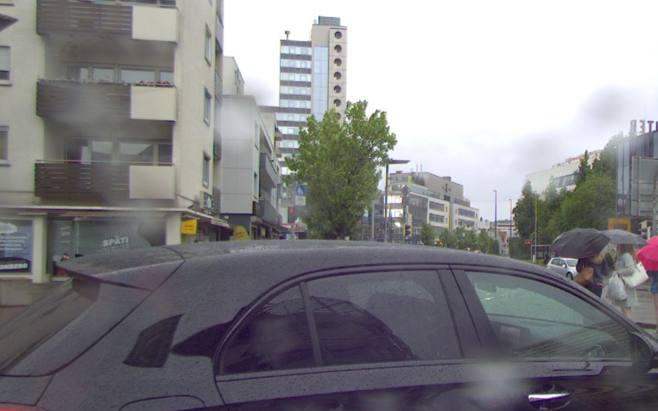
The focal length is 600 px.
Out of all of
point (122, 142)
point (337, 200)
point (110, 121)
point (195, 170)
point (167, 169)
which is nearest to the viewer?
point (167, 169)

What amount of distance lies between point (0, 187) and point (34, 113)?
9.23 ft

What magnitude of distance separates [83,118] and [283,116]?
8842 millimetres

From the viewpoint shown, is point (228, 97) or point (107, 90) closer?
point (107, 90)

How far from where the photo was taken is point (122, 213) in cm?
2243

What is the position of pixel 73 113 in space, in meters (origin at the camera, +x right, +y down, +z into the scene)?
(-9.16, -3.19, 23.21)

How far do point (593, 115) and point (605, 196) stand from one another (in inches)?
2407

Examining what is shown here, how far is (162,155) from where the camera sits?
24994mm

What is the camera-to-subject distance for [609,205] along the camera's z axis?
64.4 m

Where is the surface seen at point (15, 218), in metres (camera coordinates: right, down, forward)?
(-11.02, 0.47, 22.78)

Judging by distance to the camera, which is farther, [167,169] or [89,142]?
[89,142]

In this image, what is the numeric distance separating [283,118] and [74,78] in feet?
26.9

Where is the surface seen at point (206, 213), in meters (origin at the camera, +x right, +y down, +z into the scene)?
(-5.59, 0.41, 28.76)

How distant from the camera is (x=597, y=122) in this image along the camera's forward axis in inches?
399

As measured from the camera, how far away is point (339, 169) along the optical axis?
99.3 feet

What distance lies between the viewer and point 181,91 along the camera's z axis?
2362 cm

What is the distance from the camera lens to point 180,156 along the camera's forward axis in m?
23.5

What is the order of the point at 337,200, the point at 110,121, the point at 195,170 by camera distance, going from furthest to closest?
the point at 337,200, the point at 195,170, the point at 110,121

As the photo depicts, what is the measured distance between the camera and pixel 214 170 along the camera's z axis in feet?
107

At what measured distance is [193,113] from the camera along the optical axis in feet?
85.4

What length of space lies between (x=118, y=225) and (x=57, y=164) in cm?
283

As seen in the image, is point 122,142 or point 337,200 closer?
point 122,142

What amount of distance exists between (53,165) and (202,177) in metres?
7.03
